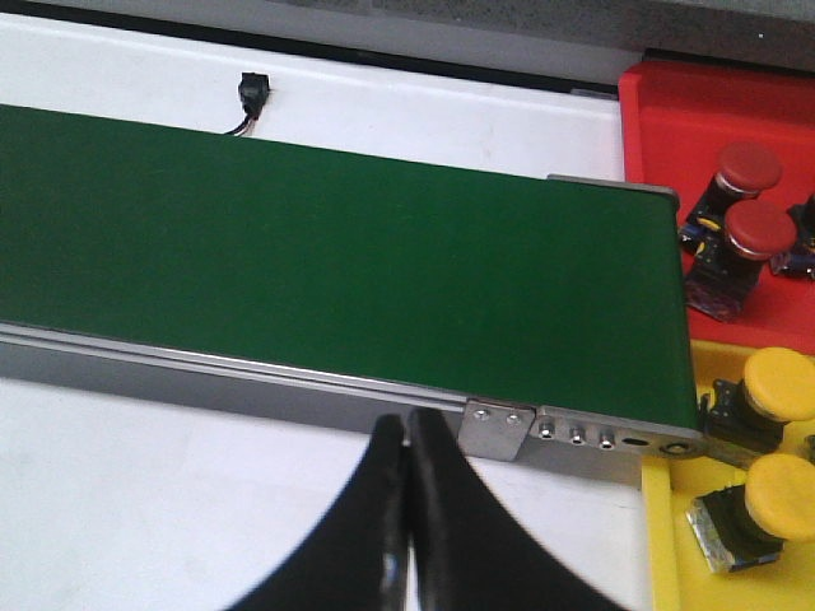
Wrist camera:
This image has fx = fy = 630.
Would the red plastic tray seen at <683, 108> be on the right or left hand side of a person facing the camera head-on?
Answer: left
From the viewpoint of someone looking back toward the camera, is the red button seen at <748, 164> on their right or left?
Answer: left
